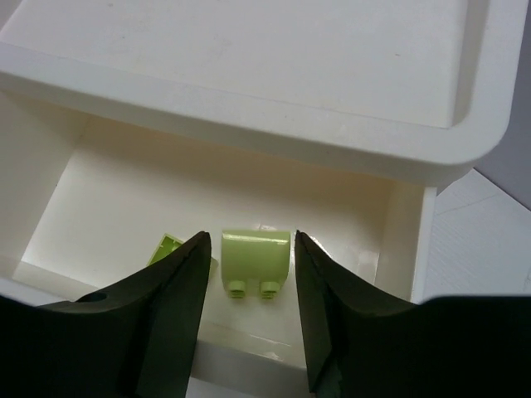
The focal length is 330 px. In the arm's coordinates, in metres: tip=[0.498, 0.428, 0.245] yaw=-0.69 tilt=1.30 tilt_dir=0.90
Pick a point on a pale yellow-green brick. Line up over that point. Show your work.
Pale yellow-green brick: pixel (255, 259)
Where the gripper would land: (253, 244)
Offset right in the image ~ 0.001 m
Offset up in the image ~ -0.006 m
Image right, in the arm's axes = (cos(yaw), sin(yaw)) = (cos(-0.69), sin(-0.69)) = (0.771, -0.637)
Image up, in the arm's axes = (-sin(yaw), cos(yaw)) = (0.637, 0.771)
Move = offset right * image right + offset up * image up = 0.001 * (0.771, -0.637) + (-0.006) * (0.637, 0.771) = (-0.003, -0.005) m
Goal = tip + move = (0.498, 0.428) + (-0.003, -0.005) = (0.495, 0.423) m
Length of the move = sqrt((-0.003)**2 + (-0.005)**2) = 0.006 m
Lined up already (within 0.02 m)? 0.006 < 0.02, so yes
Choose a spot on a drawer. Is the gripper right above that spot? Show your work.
Drawer: pixel (100, 225)
Where the gripper would land: (253, 244)
Offset right in the image ~ -0.108 m
Offset up in the image ~ 0.029 m
Image right, in the arm's axes = (cos(yaw), sin(yaw)) = (cos(-0.69), sin(-0.69)) = (0.771, -0.637)
Image up, in the arm's axes = (-sin(yaw), cos(yaw)) = (0.637, 0.771)
Move = offset right * image right + offset up * image up = -0.108 * (0.771, -0.637) + 0.029 * (0.637, 0.771) = (-0.065, 0.091) m
Goal = tip + move = (0.498, 0.428) + (-0.065, 0.091) = (0.433, 0.519) m
Length of the move = sqrt((-0.065)**2 + 0.091**2) = 0.112 m
Lined up (within 0.02 m)? 0.112 >= 0.02, so no
